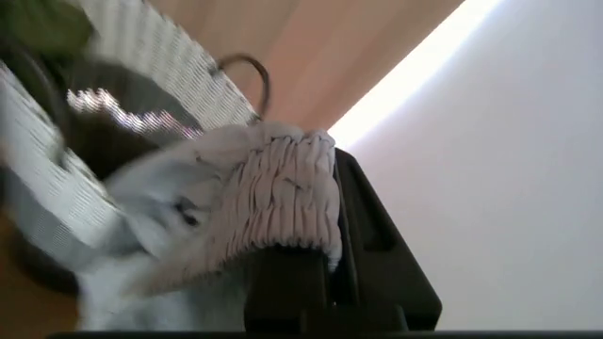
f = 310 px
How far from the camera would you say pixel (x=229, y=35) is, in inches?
Somewhere near 32.2 in.

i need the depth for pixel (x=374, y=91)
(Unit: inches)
Looks like 34.5 in.

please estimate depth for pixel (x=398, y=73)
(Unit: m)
Its depth is about 0.824 m.

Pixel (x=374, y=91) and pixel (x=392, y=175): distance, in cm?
25.2 cm

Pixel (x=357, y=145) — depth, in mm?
About 907 mm from the camera.

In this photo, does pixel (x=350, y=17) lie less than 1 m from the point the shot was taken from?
Yes

